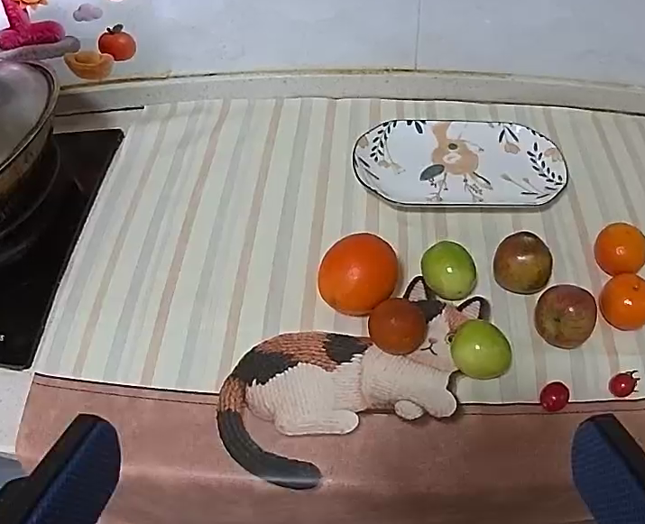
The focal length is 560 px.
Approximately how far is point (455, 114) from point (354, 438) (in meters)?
0.499

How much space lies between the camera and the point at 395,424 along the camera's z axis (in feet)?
1.658

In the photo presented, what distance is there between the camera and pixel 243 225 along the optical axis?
26.32 inches

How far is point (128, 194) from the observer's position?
713mm

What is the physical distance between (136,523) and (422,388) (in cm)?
37.6

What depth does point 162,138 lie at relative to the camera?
0.780m

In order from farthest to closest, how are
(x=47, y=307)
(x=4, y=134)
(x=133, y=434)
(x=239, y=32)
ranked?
(x=239, y=32)
(x=47, y=307)
(x=4, y=134)
(x=133, y=434)

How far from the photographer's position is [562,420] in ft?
1.609

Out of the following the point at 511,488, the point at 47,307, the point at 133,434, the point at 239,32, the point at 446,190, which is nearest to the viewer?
the point at 511,488

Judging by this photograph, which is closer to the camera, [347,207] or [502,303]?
[502,303]

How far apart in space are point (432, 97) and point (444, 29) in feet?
0.373

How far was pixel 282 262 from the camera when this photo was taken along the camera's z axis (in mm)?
630

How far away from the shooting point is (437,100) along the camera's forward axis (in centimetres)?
79.8

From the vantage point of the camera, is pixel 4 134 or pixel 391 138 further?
pixel 391 138

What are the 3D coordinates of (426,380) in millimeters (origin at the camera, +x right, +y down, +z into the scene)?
(102, 117, 531)

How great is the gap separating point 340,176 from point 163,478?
426mm

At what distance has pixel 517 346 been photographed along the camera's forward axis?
0.544 m

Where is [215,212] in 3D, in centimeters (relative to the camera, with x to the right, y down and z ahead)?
(-13.5, -6.2, 68.5)

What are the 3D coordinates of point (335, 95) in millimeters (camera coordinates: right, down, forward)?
(18, -251, 807)

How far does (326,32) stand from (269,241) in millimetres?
318

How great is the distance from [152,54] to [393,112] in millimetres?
376

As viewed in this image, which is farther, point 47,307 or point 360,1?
point 360,1

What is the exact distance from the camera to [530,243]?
557 millimetres
